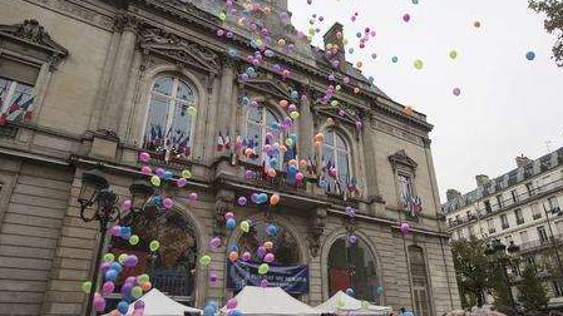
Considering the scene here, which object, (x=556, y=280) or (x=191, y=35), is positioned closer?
(x=191, y=35)

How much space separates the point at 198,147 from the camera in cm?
1404

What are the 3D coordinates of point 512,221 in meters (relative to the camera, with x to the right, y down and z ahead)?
(27.08, 7.42, 40.89)

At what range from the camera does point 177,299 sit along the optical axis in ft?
37.9

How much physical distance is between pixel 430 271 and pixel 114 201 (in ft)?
52.3

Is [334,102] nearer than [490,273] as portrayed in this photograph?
Yes

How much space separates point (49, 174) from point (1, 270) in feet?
9.08

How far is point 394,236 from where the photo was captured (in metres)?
17.7

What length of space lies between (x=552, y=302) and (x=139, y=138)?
3943 centimetres

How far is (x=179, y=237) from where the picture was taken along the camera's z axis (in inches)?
480

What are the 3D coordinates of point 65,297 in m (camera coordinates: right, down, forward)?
(-5.60, 3.66, 9.91)

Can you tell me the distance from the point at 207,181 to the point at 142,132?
2.84 m

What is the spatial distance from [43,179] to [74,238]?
2080 mm

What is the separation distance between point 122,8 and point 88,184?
9.64 m

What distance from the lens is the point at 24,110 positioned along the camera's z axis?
38.0 feet

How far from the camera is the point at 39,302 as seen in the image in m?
9.88

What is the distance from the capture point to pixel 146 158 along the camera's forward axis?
1259 centimetres

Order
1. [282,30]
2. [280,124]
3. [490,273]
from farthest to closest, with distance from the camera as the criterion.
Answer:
[490,273]
[282,30]
[280,124]

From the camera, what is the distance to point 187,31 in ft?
50.7

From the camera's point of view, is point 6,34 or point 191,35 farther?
point 191,35

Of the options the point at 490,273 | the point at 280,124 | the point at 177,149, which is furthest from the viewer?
the point at 490,273

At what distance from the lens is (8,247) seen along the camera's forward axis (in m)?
10.0

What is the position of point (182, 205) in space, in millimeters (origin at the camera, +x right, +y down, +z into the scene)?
(-3296, 1585, 12513)
